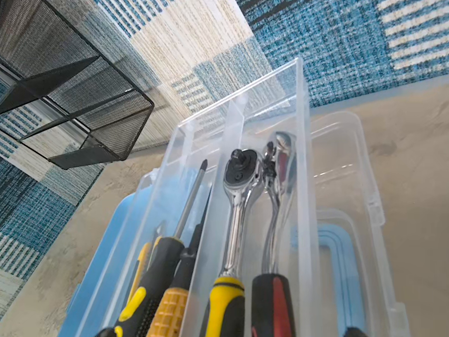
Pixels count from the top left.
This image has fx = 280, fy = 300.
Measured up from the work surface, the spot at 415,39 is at 25 mm.
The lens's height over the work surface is 221 mm.
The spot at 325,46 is 54 mm above the work surface.
